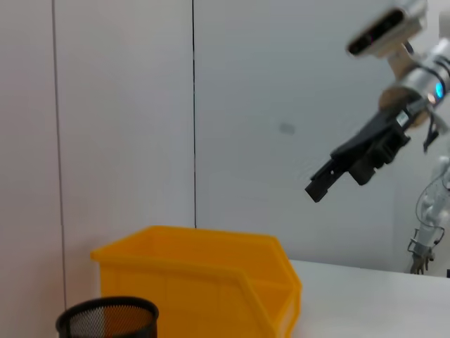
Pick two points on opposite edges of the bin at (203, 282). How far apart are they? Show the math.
Actual size: about 23.9 cm
Edges: (100, 282), (300, 282)
Size in pixels = 300 - 100 = 200 px
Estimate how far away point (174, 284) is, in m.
0.456
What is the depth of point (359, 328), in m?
0.553
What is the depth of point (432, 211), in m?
1.850
